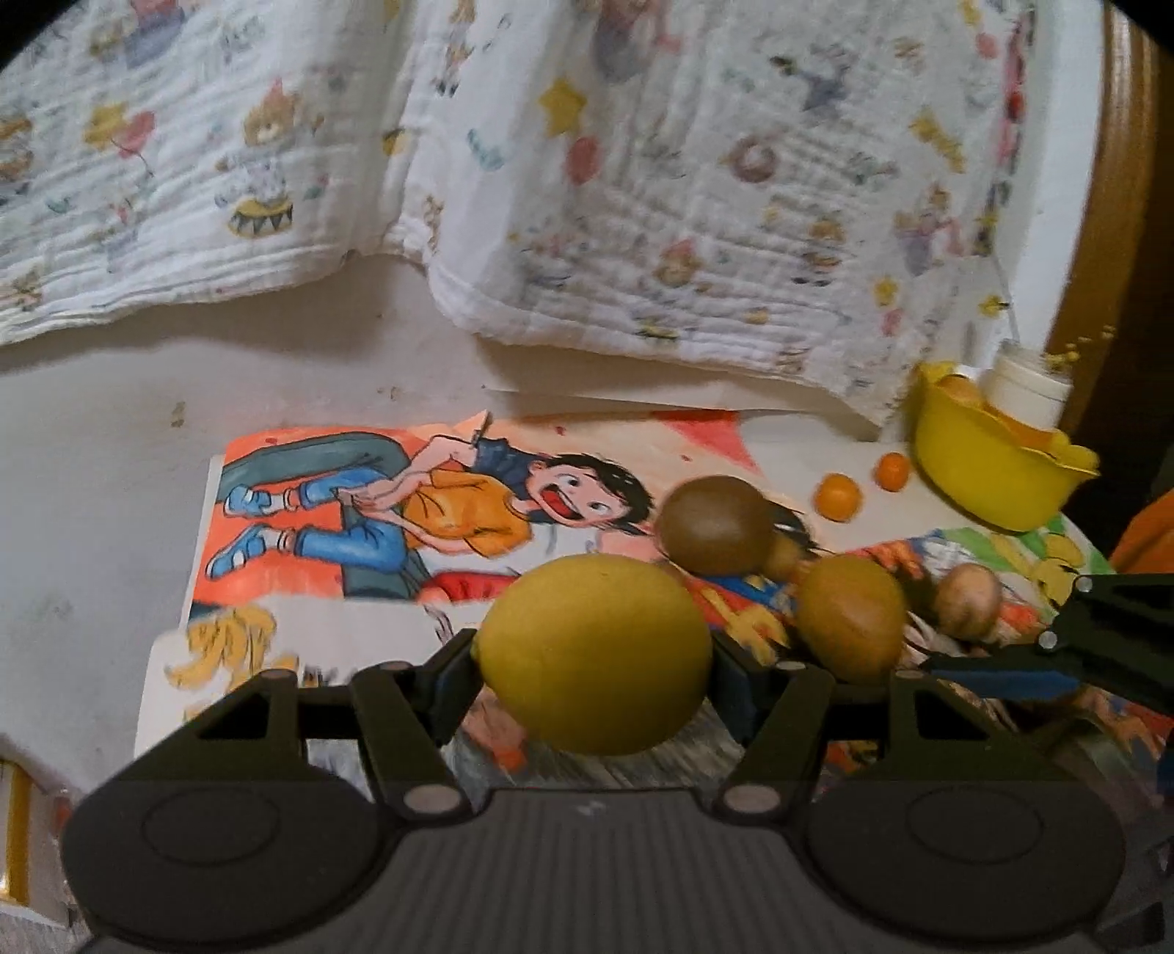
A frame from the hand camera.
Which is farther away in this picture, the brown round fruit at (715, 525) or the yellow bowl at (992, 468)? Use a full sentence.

Between the brown round fruit at (715, 525) and the yellow bowl at (992, 468), the one lying at greater depth is the yellow bowl.

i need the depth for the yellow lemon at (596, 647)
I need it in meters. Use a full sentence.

Along the camera's viewing axis, the yellow lemon at (596, 647) is 0.125 m out.

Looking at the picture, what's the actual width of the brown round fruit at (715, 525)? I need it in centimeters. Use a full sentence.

The span of the brown round fruit at (715, 525) from edge to edge is 6.5 cm.

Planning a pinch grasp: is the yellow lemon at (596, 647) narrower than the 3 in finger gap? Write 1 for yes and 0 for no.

1

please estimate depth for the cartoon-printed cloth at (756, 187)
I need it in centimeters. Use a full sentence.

The cartoon-printed cloth at (756, 187) is at a depth of 30.2 cm.

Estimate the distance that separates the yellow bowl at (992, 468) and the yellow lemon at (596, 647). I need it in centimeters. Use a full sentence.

From the yellow bowl at (992, 468) to the yellow lemon at (596, 647) it is 43.8 cm.

